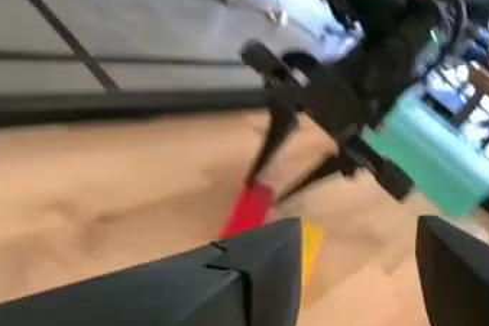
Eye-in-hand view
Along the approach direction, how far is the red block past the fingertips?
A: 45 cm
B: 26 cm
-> B: 26 cm
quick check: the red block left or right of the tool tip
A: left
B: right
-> A: left
